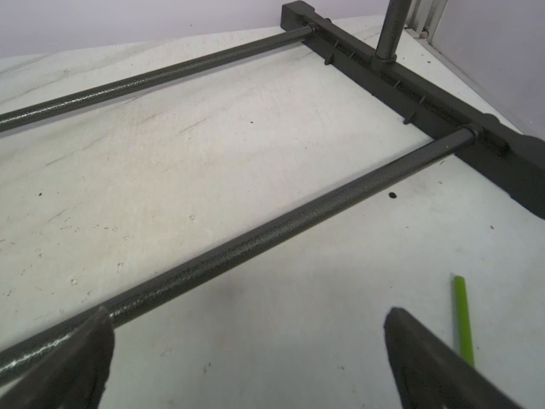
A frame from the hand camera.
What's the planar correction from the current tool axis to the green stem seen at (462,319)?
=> right by 10.5 centimeters; down by 3.8 centimeters
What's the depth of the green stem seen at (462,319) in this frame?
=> approximately 13.9 centimeters
